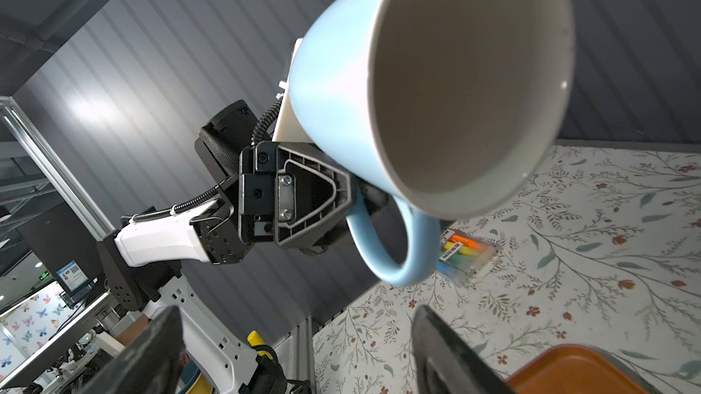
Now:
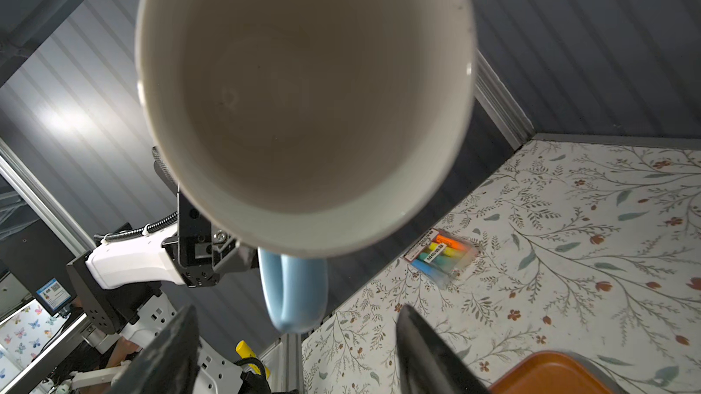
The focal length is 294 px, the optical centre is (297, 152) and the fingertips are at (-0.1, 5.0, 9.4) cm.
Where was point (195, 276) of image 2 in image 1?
[220, 252]
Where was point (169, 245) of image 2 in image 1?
[197, 223]
